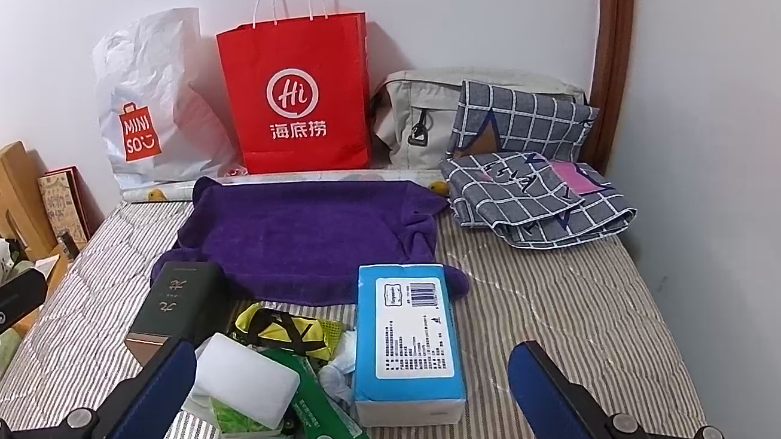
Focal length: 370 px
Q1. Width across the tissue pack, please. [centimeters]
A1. Approx. 8.9 cm

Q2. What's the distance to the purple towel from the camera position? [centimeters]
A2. Approx. 51.3 cm

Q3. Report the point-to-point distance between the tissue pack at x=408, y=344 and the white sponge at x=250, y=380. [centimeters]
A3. Approx. 13.5 cm

